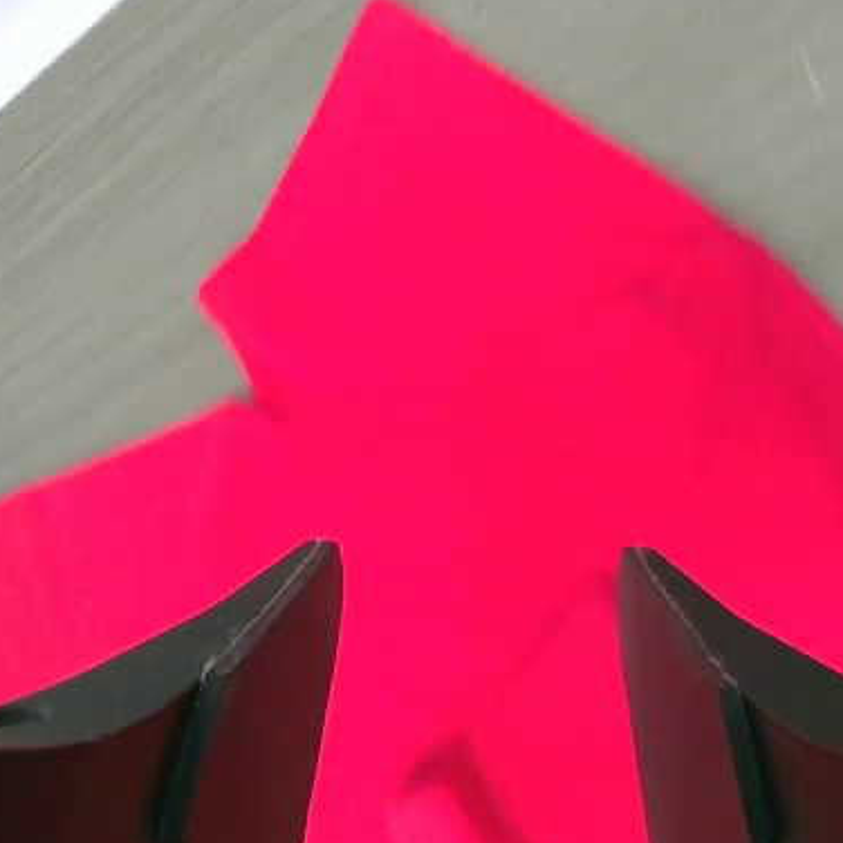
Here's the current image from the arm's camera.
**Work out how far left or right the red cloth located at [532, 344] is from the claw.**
18 mm right

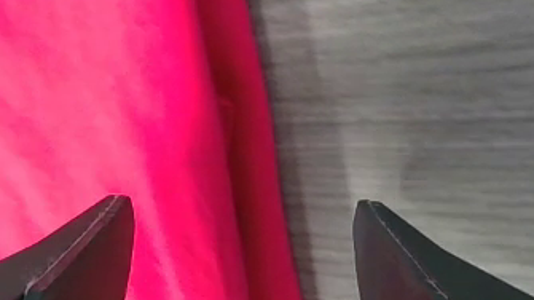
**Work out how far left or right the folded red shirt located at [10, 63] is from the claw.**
69 mm left

